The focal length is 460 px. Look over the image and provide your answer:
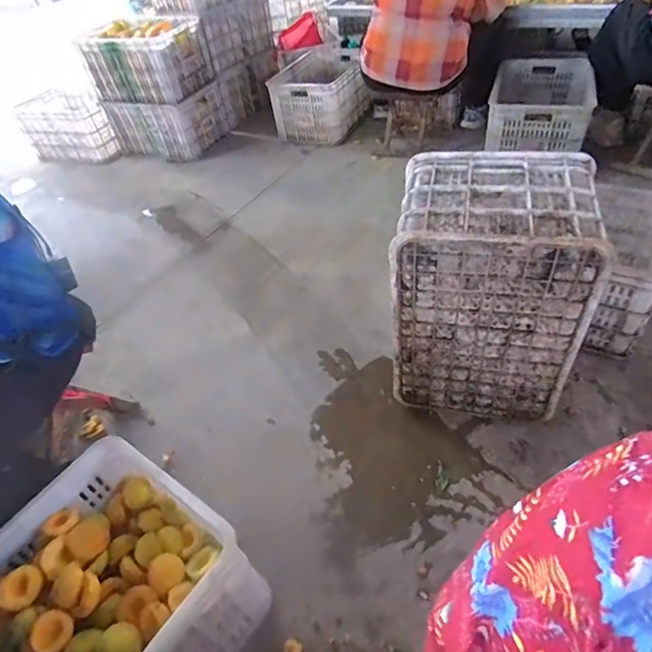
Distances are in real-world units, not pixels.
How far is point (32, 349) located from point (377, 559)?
2.529 ft

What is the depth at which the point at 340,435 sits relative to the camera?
107.0 cm

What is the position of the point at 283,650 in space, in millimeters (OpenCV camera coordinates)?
(-72, 558, 788)

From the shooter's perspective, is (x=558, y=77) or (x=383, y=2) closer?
(x=383, y=2)

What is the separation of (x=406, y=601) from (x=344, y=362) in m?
0.58

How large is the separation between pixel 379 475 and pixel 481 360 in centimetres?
33.3

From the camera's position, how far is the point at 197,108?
2308 millimetres

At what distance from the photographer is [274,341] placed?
136.1 cm

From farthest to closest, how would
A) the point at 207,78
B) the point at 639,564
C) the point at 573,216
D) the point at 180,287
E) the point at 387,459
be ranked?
the point at 207,78, the point at 180,287, the point at 387,459, the point at 573,216, the point at 639,564

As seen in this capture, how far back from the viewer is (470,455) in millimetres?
1013

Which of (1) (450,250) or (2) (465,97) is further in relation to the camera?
(2) (465,97)

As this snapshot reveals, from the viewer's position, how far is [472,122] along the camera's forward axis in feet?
7.49

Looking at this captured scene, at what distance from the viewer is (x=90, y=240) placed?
1.65 m

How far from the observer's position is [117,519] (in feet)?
2.77

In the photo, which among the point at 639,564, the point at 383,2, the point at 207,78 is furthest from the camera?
the point at 207,78

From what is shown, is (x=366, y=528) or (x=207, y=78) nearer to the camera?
(x=366, y=528)

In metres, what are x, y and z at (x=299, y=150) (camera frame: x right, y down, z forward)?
(-0.133, -0.888, 2.313)

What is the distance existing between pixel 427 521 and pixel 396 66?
5.621 ft

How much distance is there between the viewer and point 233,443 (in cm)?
116.6

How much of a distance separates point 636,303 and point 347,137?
5.276ft

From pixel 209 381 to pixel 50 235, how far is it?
5.714 ft

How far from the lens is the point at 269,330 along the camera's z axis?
1.37 metres

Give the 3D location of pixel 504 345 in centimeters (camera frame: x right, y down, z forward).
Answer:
(35.0, 3.9, 89.8)
